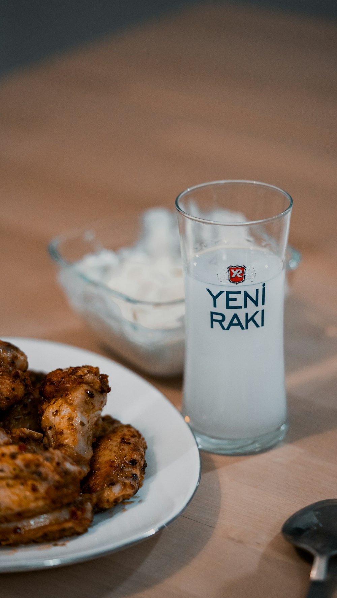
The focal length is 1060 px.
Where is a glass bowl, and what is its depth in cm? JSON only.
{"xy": [120, 309], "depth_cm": 64.6}
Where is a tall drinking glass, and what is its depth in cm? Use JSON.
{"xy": [236, 312], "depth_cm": 55.2}
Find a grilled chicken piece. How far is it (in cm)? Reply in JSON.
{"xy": [73, 411], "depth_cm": 52.4}
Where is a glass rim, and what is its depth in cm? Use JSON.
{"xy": [236, 182], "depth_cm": 58.6}
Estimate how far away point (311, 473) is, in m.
0.573
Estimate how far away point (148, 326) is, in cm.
63.6
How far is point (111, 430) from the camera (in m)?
0.556
